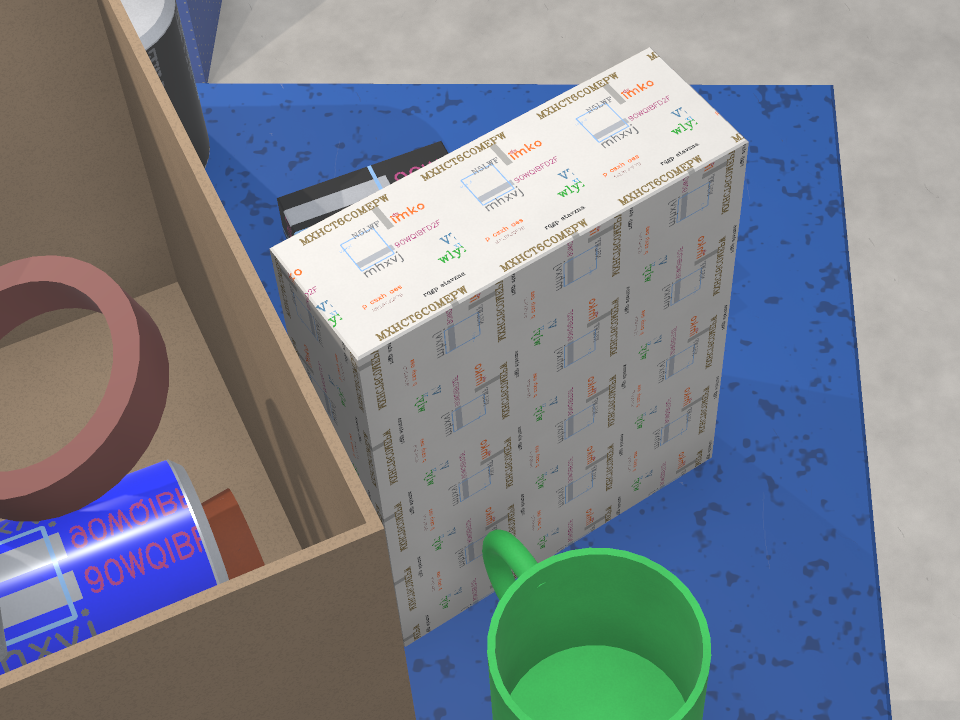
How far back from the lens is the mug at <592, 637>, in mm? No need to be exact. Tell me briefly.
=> Somewhere near 769mm.
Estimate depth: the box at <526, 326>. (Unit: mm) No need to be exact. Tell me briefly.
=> Depth: 657mm.
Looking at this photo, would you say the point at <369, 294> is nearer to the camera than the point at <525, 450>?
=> Yep
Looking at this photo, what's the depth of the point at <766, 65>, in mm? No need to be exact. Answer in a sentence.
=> That's 2149mm.
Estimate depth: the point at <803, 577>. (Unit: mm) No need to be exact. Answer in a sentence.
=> Its depth is about 794mm.
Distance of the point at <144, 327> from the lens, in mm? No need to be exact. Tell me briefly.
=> About 670mm from the camera.
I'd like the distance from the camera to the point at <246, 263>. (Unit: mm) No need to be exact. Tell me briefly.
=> 625mm or so.
